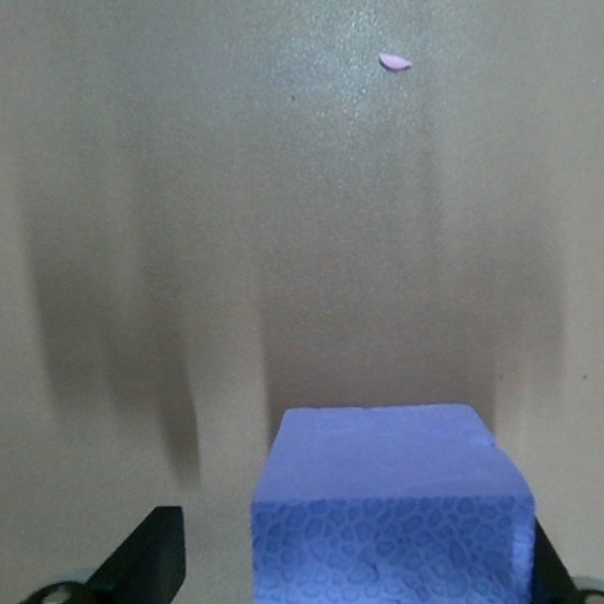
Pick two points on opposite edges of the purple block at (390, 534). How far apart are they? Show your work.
Physical size ≈ 5.8 cm
Edge pixels: (252, 534), (534, 534)
Apparent size = 534 - 252 = 282 px
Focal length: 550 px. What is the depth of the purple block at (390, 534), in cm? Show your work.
Distance from the camera = focal length · physical size / apparent size = 550 · 5.8 / 282 = 11.3 cm
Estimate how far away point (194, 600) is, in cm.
17.8
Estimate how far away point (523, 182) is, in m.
0.163
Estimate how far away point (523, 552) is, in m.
0.114
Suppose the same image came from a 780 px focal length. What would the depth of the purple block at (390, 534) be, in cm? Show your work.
Distance from the camera = focal length · physical size / apparent size = 780 · 5.8 / 282 = 16.0 cm
